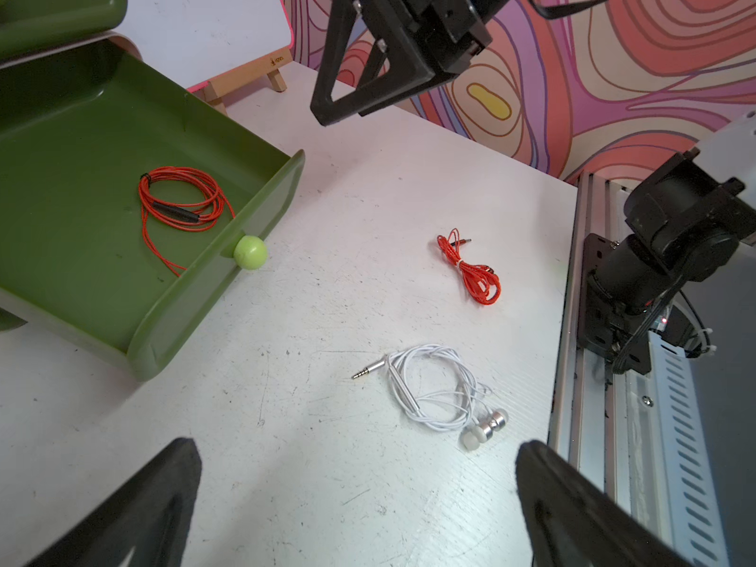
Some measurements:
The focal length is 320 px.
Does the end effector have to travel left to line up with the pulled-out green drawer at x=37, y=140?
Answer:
Yes
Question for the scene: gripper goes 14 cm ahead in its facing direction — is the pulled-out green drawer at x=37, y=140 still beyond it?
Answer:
Yes
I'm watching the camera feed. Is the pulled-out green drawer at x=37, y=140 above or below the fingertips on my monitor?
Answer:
Above
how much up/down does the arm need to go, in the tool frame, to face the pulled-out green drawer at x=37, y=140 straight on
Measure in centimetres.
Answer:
up 6.8
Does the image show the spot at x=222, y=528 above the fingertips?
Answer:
No
